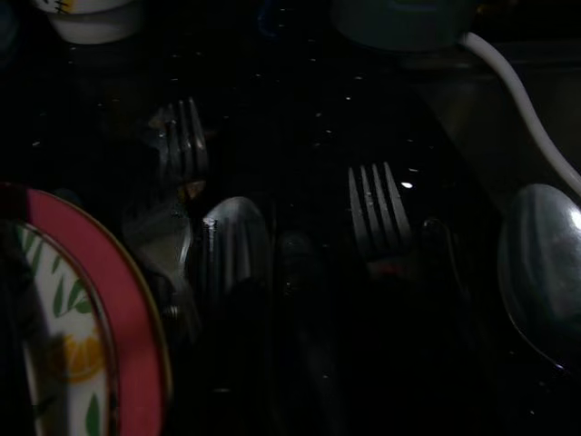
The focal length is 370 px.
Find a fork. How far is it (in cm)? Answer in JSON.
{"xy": [382, 231], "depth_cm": 16.1}
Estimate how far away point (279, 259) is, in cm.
14.5
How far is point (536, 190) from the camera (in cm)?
14.4
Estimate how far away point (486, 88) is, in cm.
31.2
